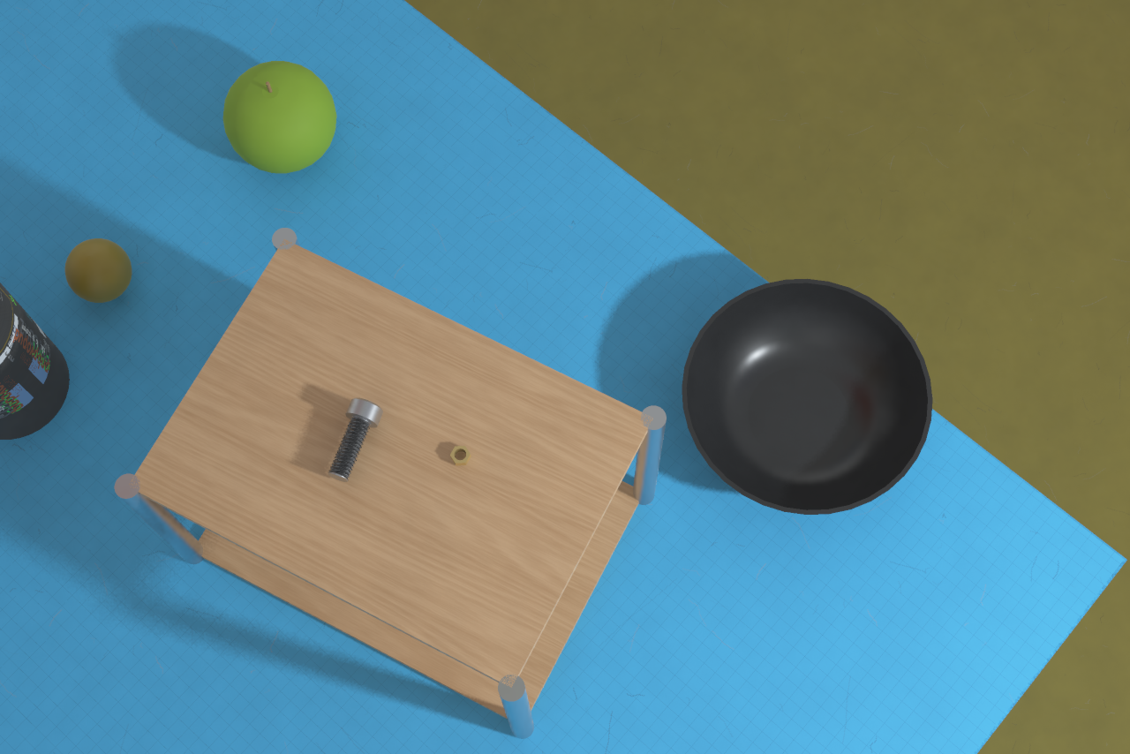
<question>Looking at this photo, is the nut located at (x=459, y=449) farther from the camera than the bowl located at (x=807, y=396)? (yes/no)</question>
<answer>No</answer>
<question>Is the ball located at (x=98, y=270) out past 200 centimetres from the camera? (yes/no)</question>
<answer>No</answer>
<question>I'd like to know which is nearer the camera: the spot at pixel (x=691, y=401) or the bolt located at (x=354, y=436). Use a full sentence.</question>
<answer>Between the spot at pixel (x=691, y=401) and the bolt located at (x=354, y=436), the one that comes first in depth is the bolt located at (x=354, y=436).</answer>
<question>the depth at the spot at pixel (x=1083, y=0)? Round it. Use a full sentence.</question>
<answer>Seen from the camera, the spot at pixel (x=1083, y=0) lies at a depth of 191 centimetres.</answer>
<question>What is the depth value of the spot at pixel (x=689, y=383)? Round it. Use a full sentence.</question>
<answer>The spot at pixel (x=689, y=383) is at a depth of 99 centimetres.</answer>
